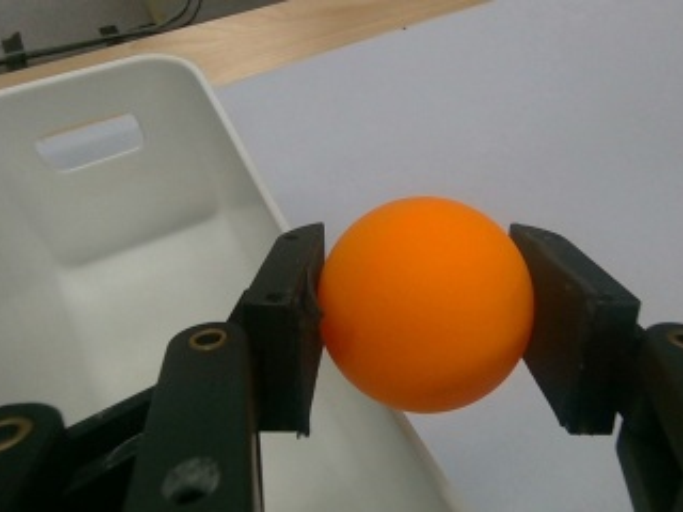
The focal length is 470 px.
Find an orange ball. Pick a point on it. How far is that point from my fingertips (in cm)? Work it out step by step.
Where the fingertips would meet: pixel (410, 264), depth ≈ 11.2 cm
Orange ball: pixel (423, 282), depth ≈ 8.2 cm
Ahead = object depth - fingertip depth = 8.2 - 11.2 = -3.0 cm
Right of the fingertips ≈ 0.0 cm
Down from the fingertips ≈ 0.3 cm
Straight-line distance = sqrt(ahead^2 + right^2 + down^2) = sqrt((-3.0)^2 + 0.0^2 + 0.3^2) = 3.0 cm
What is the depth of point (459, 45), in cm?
36.7
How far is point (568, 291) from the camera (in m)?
0.080
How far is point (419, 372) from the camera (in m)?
0.082
